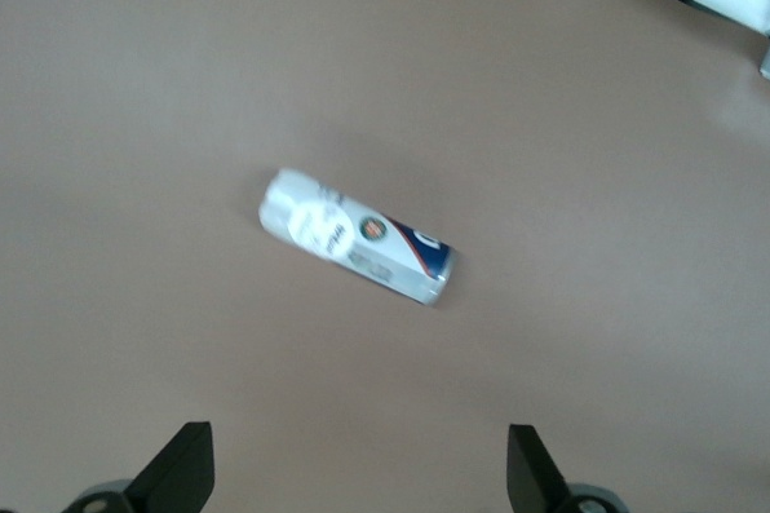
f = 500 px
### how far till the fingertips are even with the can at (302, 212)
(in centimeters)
About 37.7 centimeters.

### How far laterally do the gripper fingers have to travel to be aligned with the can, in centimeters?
Around 8.5 centimeters left.

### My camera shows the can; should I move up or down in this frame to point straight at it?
Head up to aim at the can.

